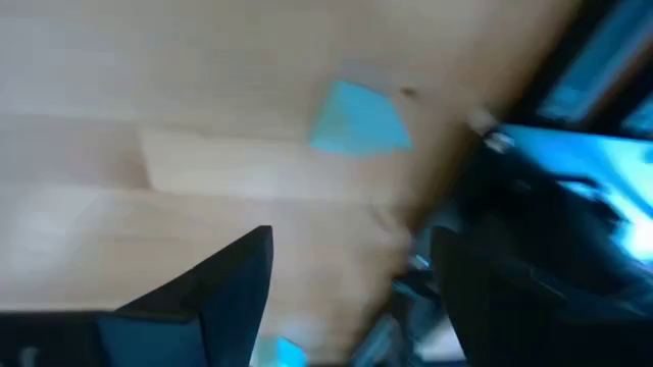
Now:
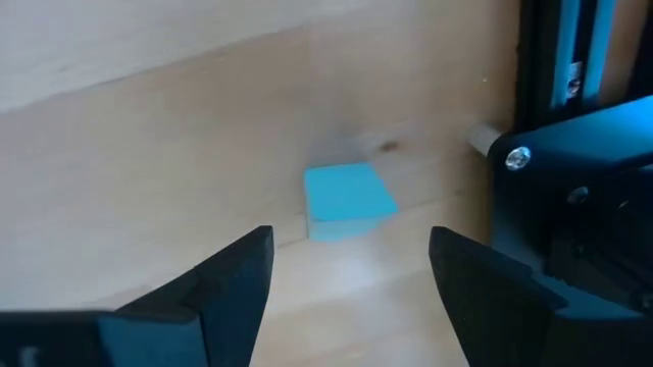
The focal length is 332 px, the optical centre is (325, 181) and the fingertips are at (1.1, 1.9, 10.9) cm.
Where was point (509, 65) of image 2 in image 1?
[527, 69]
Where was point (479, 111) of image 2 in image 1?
[486, 93]
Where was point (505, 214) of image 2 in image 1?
[467, 184]
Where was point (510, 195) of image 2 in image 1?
[479, 172]
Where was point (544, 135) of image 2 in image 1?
[523, 131]
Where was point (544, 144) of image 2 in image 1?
[519, 138]
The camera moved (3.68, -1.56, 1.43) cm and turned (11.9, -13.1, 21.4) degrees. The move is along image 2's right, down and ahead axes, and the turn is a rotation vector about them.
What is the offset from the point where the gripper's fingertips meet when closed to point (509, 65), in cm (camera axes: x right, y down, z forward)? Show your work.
Match in image 1: (527, 69)
Lens distortion: small
With the camera's turn undone = (527, 69) rotated by (-11.9, 13.1, -21.4) degrees = (575, 44)
Shift in x = 575 - 509 = 66 px
Pixels from centre = 575 - 325 = 250 px
Depth = (focal length * move right - pixels from centre * move ahead) / shift = (332 * 3.68 - 250 * 1.43) / 66 = (1221.76 - 357.5) / 66 = 864.26 / 66 = 13.1 cm
Right of the camera = (x - centre x) * depth / focal length = (509 - 325) * 13.1 / 332 = 7.3 cm
Down from the camera = (y - centre y) * depth / focal length = (65 - 181) * 13.1 / 332 = -4.6 cm
From the fingertips = (right, down, depth) - fingertips = (7.3, -4.6, 13.1) - (1.1, 1.9, 10.9) = (6.2, -6.5, 2.2) cm
Between the fingers? no
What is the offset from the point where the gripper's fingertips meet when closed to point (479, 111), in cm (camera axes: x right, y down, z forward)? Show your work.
Match in image 1: (486, 93)
Lens distortion: small
With the camera's turn undone = (486, 93) rotated by (-11.9, 13.1, -21.4) degrees = (542, 85)
Shift in x = 542 - 479 = 63 px
Pixels from centre = 542 - 325 = 217 px
Depth = (focal length * move right - pixels from centre * move ahead) / shift = (332 * 3.68 - 217 * 1.43) / 63 = (1221.76 - 310.31) / 63 = 911.45 / 63 = 14.5 cm
Right of the camera = (x - centre x) * depth / focal length = (479 - 325) * 14.5 / 332 = 6.7 cm
Down from the camera = (y - centre y) * depth / focal length = (111 - 181) * 14.5 / 332 = -3.1 cm
From the fingertips = (right, down, depth) - fingertips = (6.7, -3.1, 14.5) - (1.1, 1.9, 10.9) = (5.6, -5.0, 3.6) cm
Between the fingers? no
